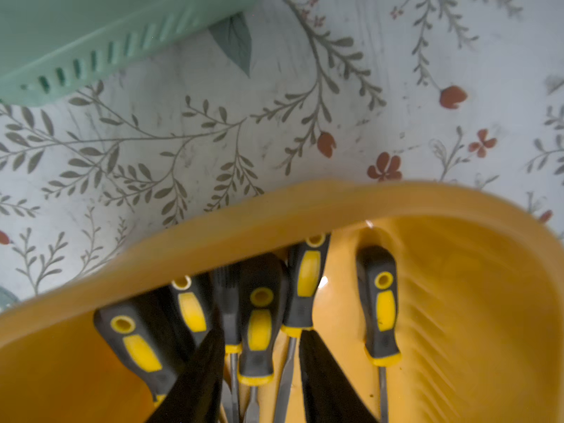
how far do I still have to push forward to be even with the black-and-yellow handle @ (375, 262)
2.4 centimetres

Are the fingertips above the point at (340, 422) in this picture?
Yes

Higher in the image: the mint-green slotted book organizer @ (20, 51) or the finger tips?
The mint-green slotted book organizer @ (20, 51)

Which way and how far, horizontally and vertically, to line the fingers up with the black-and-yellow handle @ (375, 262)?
5.0 centimetres right; 1.9 centimetres up

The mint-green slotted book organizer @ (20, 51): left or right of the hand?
Left

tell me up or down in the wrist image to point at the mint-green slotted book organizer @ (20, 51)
Up

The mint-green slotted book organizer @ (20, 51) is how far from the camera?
6.3 centimetres

